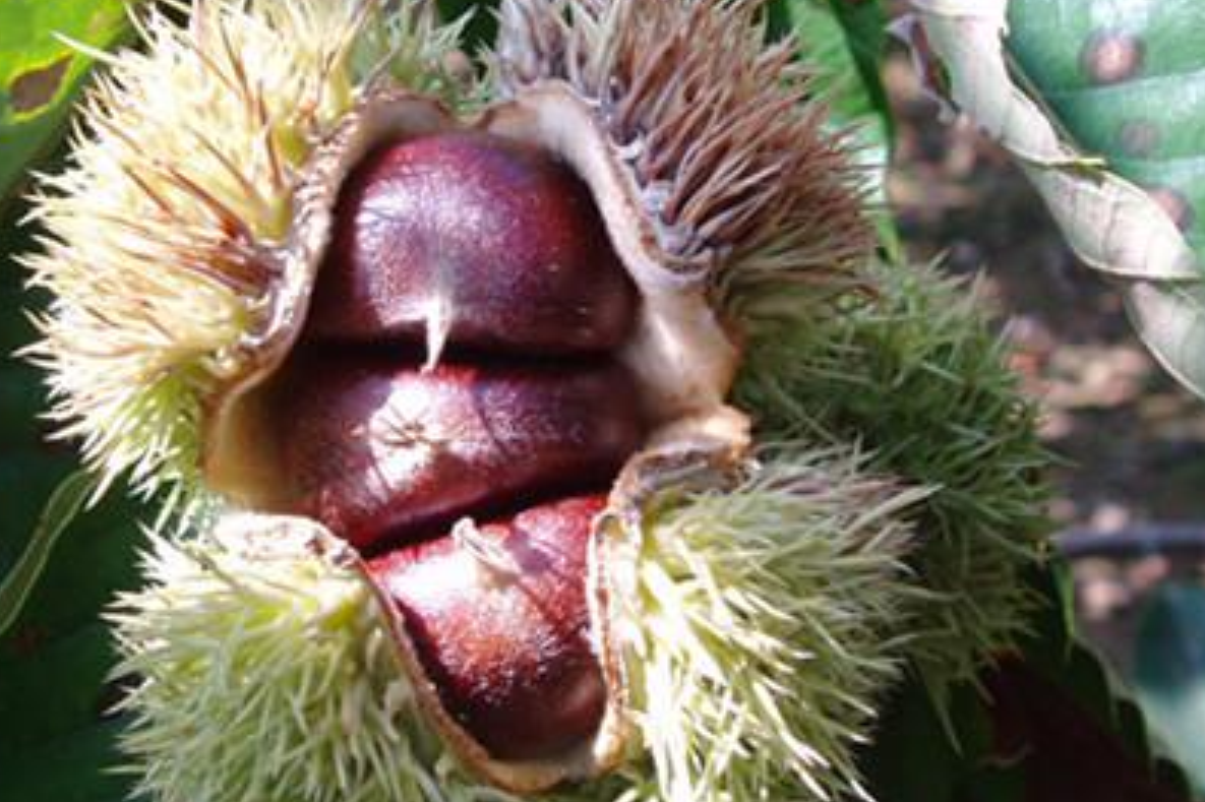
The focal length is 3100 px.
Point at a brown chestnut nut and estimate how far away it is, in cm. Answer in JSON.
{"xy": [443, 440], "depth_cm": 24.0}
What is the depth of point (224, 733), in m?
0.237
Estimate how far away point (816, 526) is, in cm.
23.8
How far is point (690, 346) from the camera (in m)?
0.247
